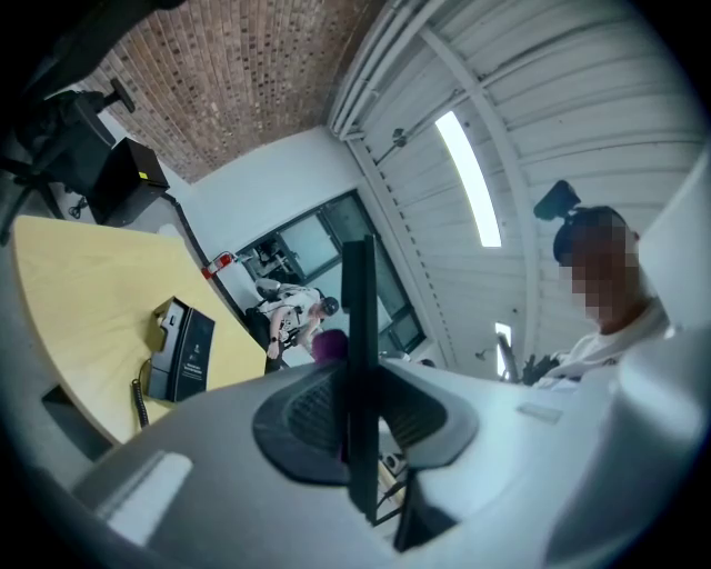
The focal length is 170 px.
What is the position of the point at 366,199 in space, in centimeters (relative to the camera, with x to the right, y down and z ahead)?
(16.4, -131.4, 264.6)

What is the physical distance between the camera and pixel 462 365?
334.9 cm

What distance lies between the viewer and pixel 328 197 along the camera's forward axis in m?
2.249

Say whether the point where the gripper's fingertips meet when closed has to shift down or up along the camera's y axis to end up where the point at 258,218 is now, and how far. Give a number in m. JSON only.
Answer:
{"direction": "up", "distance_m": 0.820}

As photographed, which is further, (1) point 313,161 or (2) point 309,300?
(1) point 313,161

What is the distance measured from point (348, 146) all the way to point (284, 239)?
1.792 meters

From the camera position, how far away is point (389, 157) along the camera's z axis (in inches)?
79.97

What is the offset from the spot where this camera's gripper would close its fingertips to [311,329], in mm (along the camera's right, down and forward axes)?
(-450, 460, 1478)

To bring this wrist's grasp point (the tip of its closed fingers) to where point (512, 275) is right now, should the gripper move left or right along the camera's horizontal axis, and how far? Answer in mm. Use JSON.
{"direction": "right", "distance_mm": 1741}

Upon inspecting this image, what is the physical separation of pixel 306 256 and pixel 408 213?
171.4cm

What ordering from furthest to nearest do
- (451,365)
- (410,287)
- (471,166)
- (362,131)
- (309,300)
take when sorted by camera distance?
(451,365)
(410,287)
(362,131)
(309,300)
(471,166)

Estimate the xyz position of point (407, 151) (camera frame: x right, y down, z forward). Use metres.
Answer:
(0.634, -1.575, 1.749)

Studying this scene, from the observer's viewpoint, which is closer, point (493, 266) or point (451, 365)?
point (493, 266)

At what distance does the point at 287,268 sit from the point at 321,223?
88.3 centimetres

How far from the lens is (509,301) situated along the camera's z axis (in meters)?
1.646

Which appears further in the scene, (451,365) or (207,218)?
(451,365)

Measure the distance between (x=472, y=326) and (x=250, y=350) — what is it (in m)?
3.126

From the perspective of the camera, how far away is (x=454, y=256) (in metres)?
2.112

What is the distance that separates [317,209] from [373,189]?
3.067ft

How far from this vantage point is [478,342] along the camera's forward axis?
2529 millimetres

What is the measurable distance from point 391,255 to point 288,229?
5.921ft

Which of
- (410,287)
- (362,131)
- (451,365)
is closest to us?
(362,131)

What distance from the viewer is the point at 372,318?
10.0 cm

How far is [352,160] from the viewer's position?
2323mm

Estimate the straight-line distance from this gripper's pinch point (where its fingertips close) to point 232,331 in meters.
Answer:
0.625

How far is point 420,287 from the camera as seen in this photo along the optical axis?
9.613ft

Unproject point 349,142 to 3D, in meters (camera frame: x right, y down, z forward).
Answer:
(-0.105, -2.080, 2.164)
